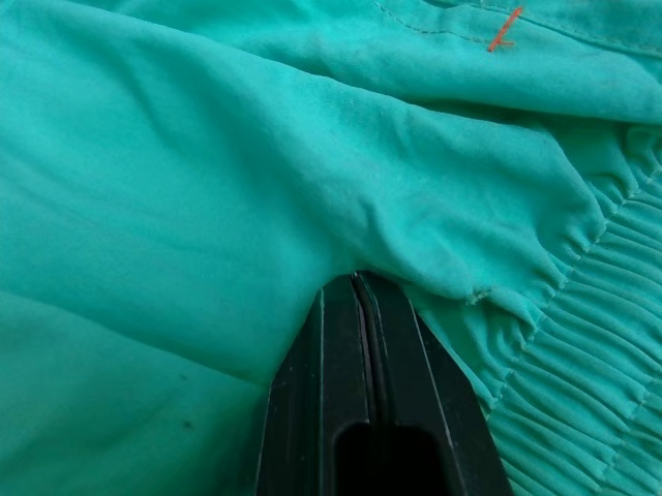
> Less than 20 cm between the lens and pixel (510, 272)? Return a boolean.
True
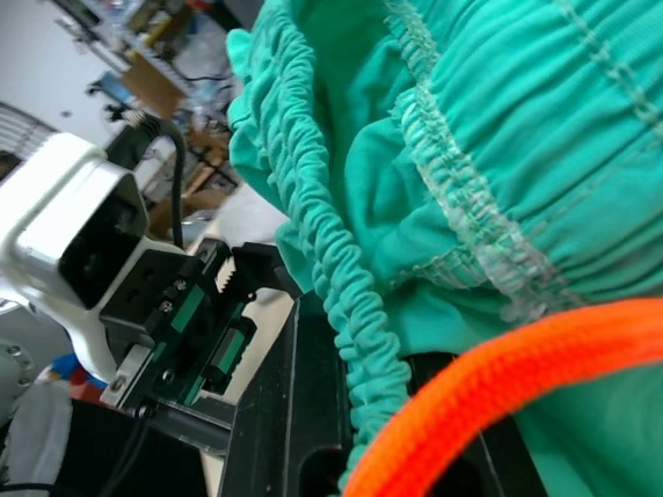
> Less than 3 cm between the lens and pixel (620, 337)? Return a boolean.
False
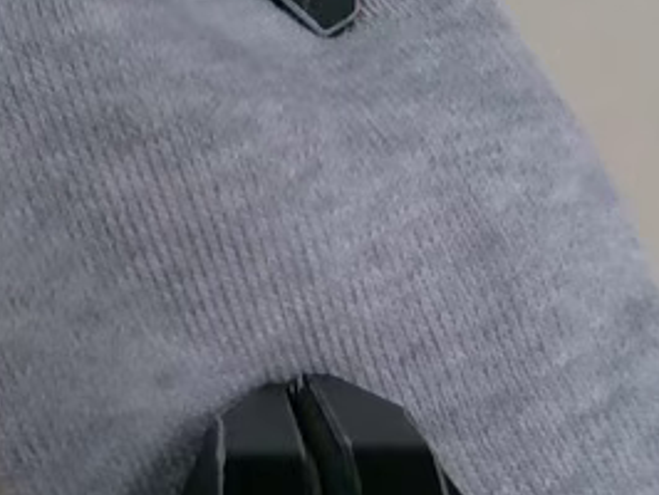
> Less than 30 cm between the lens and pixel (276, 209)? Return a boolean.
True
